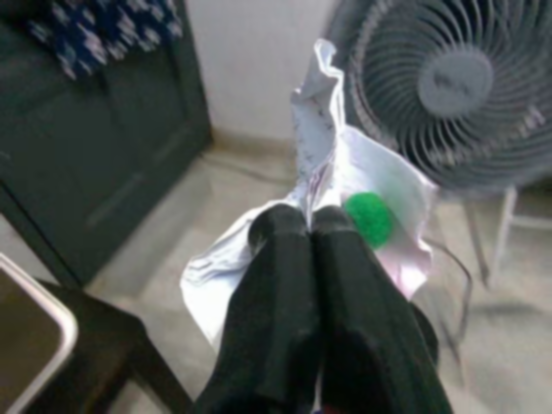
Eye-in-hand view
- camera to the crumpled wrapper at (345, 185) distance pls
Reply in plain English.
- The range from the camera to the crumpled wrapper at (345, 185) is 5.0 in.
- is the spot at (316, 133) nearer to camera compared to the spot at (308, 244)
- No
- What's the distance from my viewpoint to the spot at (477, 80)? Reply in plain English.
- The distance between the lens and the spot at (477, 80) is 12.4 in.
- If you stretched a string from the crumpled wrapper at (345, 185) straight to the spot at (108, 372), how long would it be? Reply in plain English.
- The real-world distance between the crumpled wrapper at (345, 185) and the spot at (108, 372) is approximately 16.4 in.
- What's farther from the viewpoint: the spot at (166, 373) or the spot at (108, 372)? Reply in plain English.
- Between the spot at (108, 372) and the spot at (166, 373), the one that lies farther from the camera is the spot at (166, 373).
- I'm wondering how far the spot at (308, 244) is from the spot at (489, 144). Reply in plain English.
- Straight-line distance, the spot at (489, 144) to the spot at (308, 244): 13.6 in.
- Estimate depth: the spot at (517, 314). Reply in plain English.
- The spot at (517, 314) appears at a camera distance of 33.4 in.
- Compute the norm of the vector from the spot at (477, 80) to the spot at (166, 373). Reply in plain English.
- The spot at (477, 80) and the spot at (166, 373) are 21.8 in apart.
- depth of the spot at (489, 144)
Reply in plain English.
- The range from the camera to the spot at (489, 144) is 13.6 in.
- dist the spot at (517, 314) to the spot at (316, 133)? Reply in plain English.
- The spot at (517, 314) and the spot at (316, 133) sit about 38.1 in from each other.
